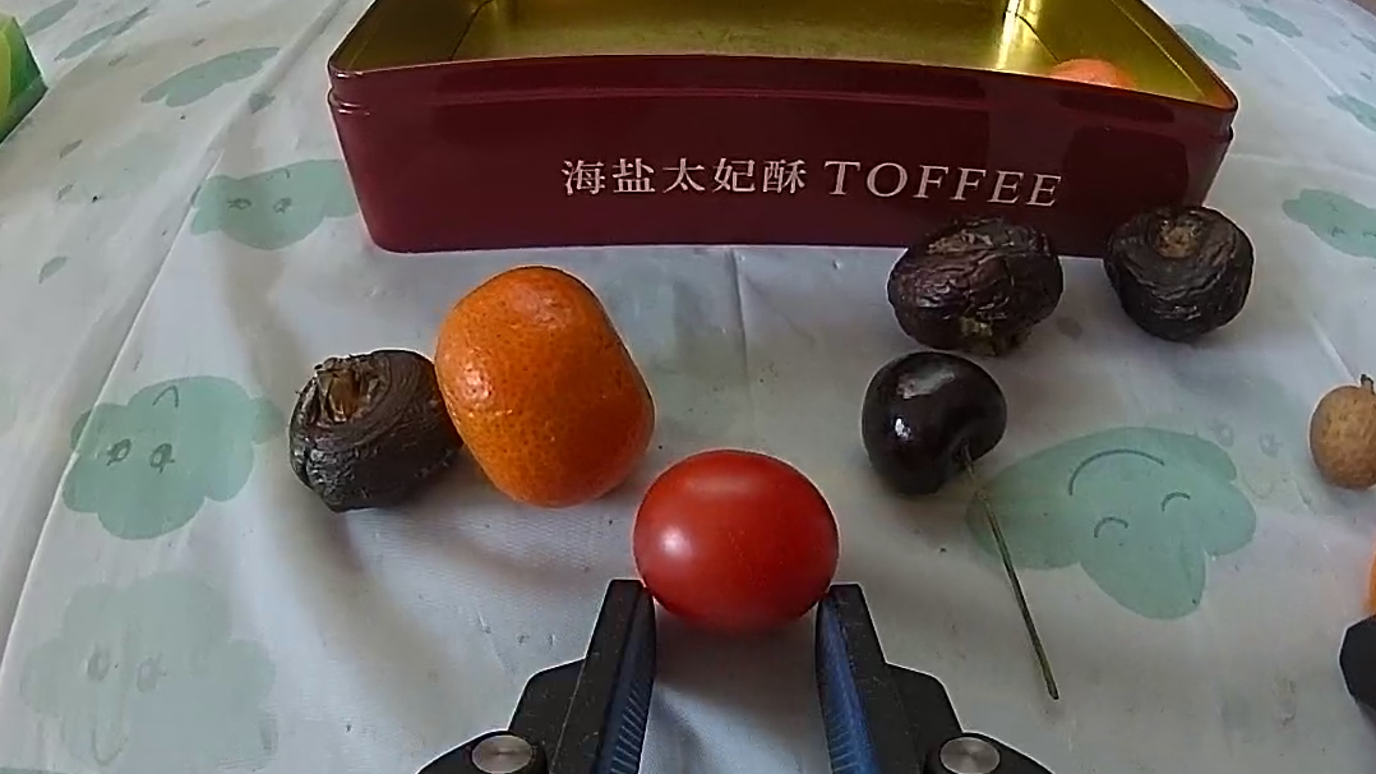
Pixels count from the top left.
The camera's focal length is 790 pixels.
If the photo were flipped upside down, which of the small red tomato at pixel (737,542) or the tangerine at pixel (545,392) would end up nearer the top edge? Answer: The small red tomato
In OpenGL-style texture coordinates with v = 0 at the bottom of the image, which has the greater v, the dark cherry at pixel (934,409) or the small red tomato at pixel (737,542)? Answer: The dark cherry
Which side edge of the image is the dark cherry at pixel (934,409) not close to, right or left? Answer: Left
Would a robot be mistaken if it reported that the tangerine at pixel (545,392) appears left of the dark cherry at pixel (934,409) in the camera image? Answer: No
